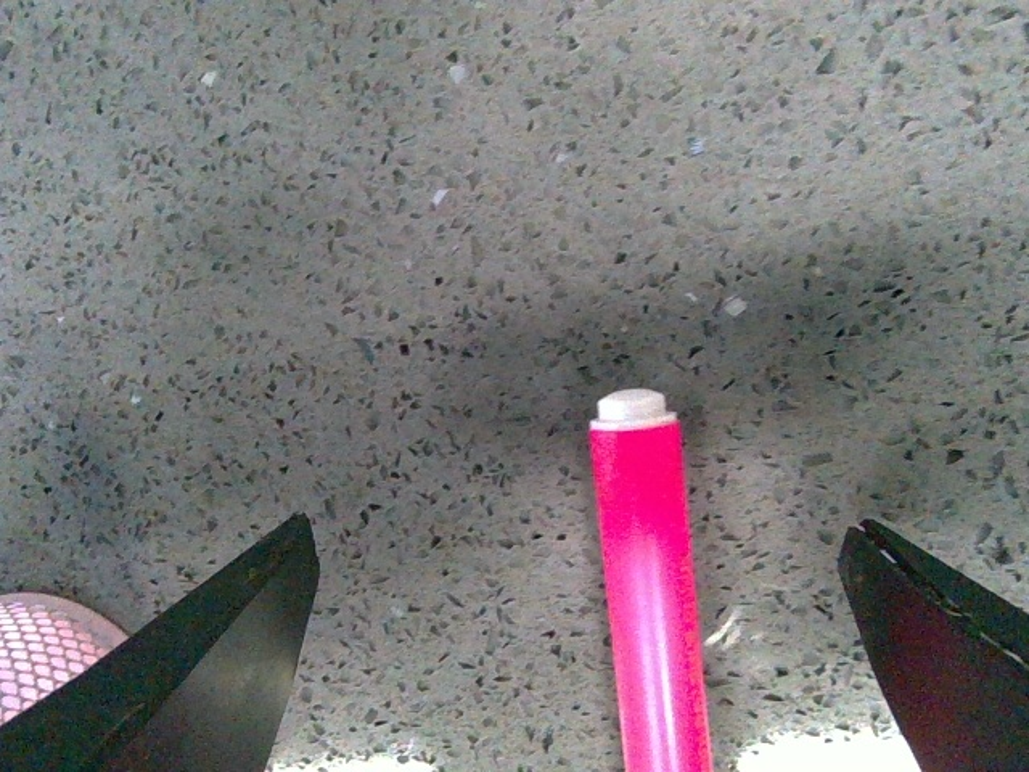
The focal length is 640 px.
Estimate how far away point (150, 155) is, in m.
0.14
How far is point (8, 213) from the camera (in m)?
0.14
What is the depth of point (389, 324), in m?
0.13
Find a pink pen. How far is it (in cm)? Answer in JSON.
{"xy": [634, 433], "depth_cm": 10.6}
